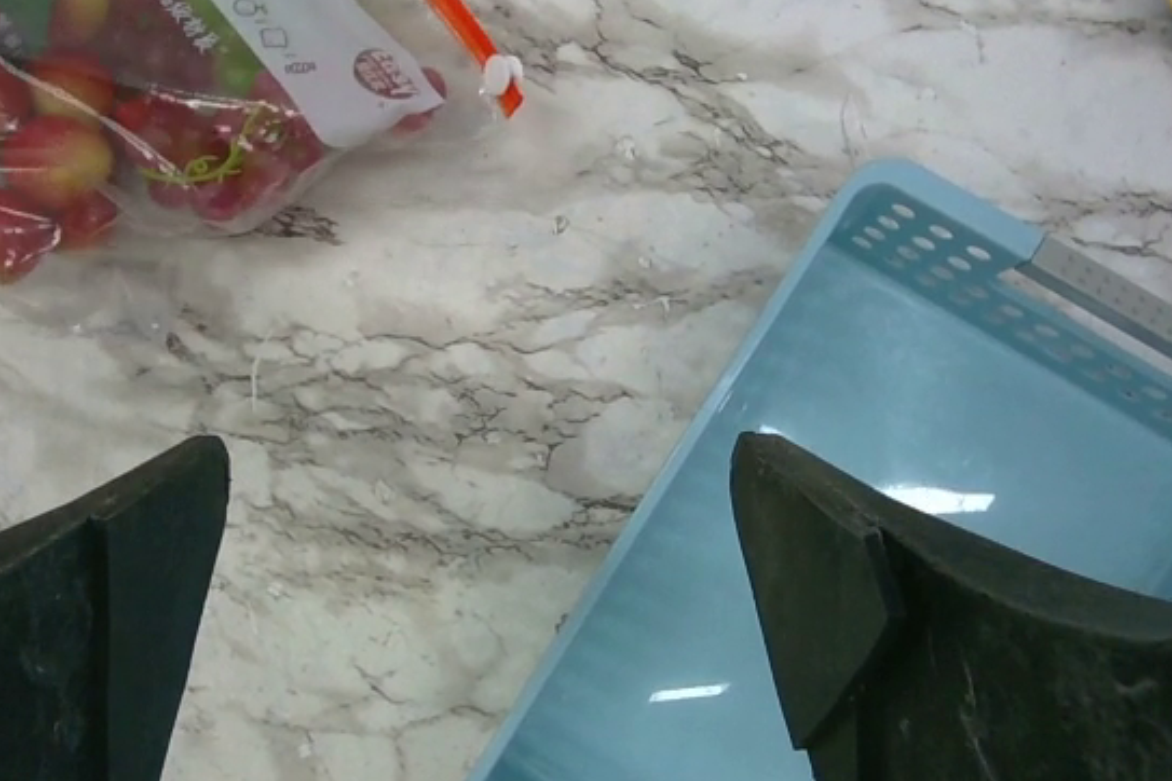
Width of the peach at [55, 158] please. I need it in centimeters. 3.9 centimeters
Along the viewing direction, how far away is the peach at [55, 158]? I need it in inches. 13.0 inches
